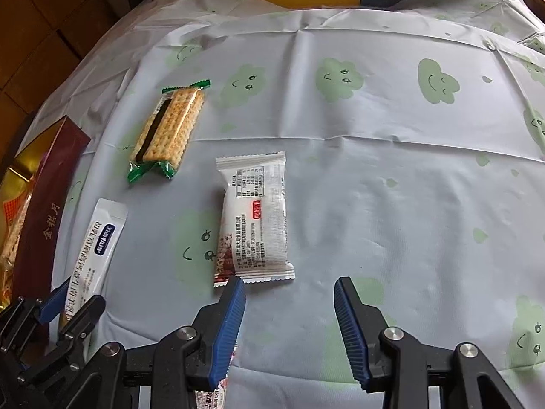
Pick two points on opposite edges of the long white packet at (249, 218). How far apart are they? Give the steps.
Physical size ≈ 4.2 cm
Edge pixels: (221, 221), (285, 216)
Size in pixels = √((285 - 221)² + (221 - 216)²) = 64 px
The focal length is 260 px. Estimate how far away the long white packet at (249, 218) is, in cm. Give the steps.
Distance = focal length × physical size / size in pixels = 260 × 4.2 / 64 = 17.1 cm
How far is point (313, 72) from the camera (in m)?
0.224
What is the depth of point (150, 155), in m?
0.193
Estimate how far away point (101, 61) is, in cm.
38.9
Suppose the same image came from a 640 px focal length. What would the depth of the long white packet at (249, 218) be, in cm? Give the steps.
Distance = focal length × physical size / size in pixels = 640 × 4.2 / 64 = 42.0 cm
